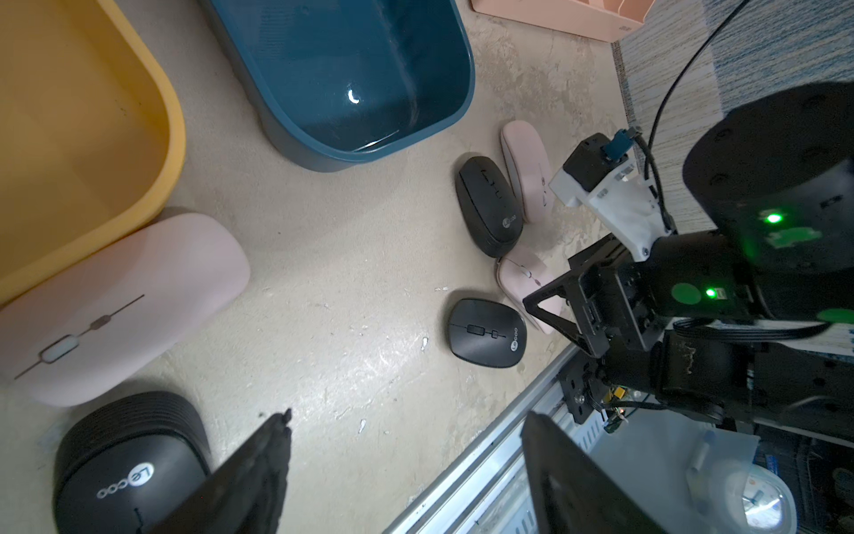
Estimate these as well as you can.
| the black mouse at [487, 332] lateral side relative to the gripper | Right |
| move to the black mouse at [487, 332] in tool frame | Right 68 mm / down 95 mm / forward 159 mm |
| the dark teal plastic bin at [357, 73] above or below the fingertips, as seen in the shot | Above |
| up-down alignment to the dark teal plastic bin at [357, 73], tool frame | Up 105 mm |
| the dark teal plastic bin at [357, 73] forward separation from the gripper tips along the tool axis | 221 mm |
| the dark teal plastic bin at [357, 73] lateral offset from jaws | Left 47 mm |
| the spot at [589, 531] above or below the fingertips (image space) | Below |
